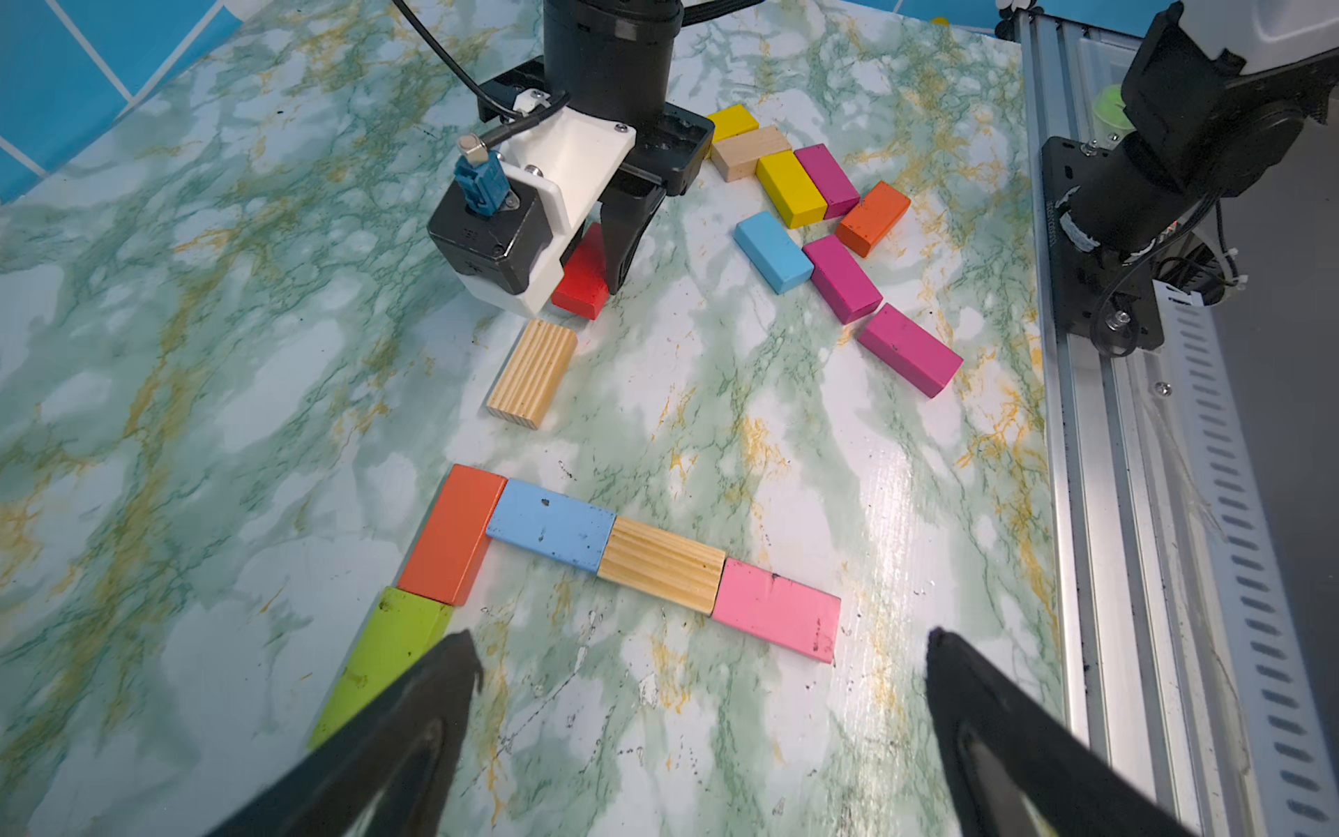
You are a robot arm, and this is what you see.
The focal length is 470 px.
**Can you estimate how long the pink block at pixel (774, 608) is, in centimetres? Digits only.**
5.9

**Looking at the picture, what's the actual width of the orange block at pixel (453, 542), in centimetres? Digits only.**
3.3

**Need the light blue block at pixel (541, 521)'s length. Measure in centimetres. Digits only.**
5.9

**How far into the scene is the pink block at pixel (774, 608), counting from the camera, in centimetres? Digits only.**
22.9

